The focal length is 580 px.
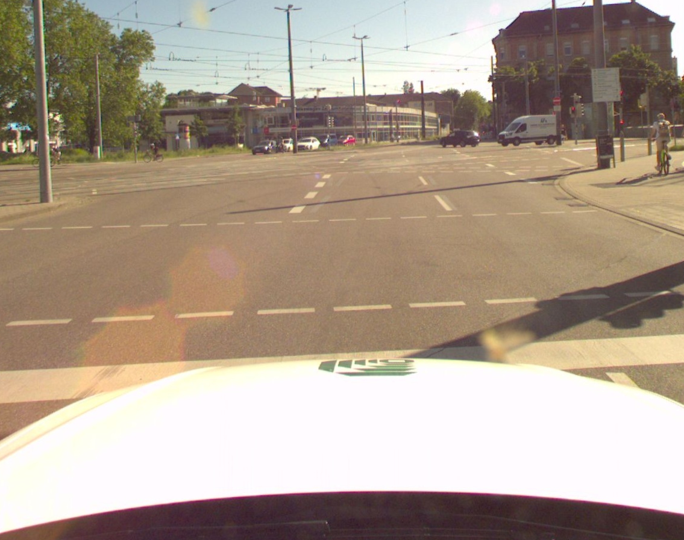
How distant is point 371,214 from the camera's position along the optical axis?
38.7ft

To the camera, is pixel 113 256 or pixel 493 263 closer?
pixel 493 263

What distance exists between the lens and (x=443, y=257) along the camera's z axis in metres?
7.47

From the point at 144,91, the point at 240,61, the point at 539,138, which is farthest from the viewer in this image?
the point at 144,91

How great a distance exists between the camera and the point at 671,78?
70.3m

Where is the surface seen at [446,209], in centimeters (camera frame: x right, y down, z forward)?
(221, -126, 1230)

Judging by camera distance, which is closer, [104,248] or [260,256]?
[260,256]

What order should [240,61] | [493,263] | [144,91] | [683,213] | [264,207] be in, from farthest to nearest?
[144,91] → [240,61] → [264,207] → [683,213] → [493,263]

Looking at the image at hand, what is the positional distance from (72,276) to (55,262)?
0.94 metres

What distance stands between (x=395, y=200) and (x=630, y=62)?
70058mm

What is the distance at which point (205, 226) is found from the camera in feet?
35.4

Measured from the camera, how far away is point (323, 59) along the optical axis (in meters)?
29.0

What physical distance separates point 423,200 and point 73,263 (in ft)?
27.8

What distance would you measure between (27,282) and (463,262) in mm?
4990

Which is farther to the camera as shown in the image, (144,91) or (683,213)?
(144,91)

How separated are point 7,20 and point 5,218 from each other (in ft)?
175

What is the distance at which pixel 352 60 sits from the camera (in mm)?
29333

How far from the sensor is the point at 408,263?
7.17 metres

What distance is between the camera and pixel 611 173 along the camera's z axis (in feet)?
61.2

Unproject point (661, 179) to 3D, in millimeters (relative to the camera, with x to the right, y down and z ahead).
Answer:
(8876, -2446, 15817)

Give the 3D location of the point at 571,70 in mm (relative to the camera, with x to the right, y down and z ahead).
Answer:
(31324, -26329, 74881)

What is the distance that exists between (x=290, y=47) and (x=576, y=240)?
49.1 meters

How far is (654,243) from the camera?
8.15 meters
